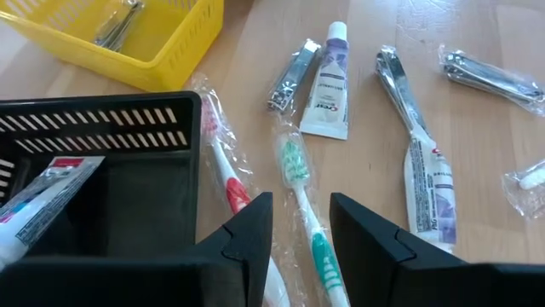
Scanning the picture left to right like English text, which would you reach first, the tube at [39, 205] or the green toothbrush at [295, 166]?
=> the tube
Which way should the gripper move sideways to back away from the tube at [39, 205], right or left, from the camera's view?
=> right
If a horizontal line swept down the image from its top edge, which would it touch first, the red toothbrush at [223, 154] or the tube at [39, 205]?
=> the red toothbrush
